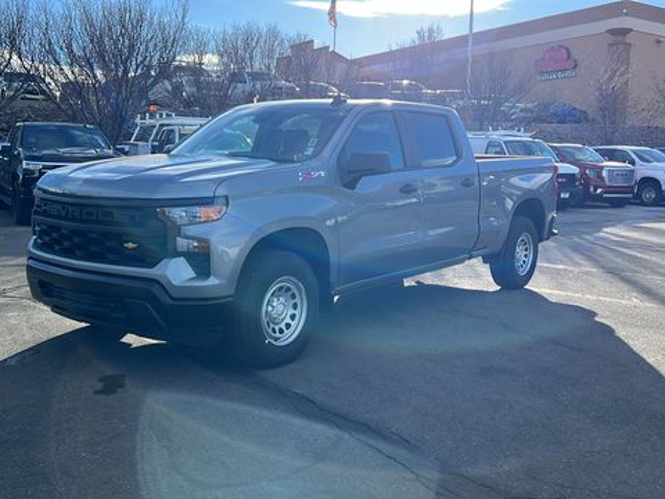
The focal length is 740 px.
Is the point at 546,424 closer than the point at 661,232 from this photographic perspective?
Yes

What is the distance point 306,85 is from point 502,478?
1051 inches

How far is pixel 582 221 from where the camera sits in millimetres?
17786

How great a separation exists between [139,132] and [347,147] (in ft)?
50.4

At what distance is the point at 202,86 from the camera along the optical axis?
25.1 metres

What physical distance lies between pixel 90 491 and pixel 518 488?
2.11m

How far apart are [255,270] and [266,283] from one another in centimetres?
13

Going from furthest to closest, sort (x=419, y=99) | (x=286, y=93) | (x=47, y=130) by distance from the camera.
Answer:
(x=419, y=99), (x=286, y=93), (x=47, y=130)

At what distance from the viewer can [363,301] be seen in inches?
311

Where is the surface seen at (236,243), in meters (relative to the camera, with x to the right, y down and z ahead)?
(-0.65, -0.04, 4.99)

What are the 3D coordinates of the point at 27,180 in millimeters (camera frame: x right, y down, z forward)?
(-5241, -1177, 12677)

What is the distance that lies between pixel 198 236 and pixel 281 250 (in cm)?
78

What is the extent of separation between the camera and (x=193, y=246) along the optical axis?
4.88m

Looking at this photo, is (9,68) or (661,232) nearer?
(661,232)

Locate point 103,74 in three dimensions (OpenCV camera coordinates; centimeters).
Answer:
(-636, -486, 2054)

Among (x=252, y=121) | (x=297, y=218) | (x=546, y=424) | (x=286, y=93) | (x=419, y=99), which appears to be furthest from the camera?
(x=419, y=99)

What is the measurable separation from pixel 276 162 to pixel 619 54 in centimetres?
4710

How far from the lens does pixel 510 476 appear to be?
3.90 meters

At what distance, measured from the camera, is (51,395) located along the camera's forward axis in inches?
189

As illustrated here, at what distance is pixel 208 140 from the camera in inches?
259

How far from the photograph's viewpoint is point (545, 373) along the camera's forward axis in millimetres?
5585

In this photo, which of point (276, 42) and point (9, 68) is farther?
point (276, 42)

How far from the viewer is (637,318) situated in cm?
750
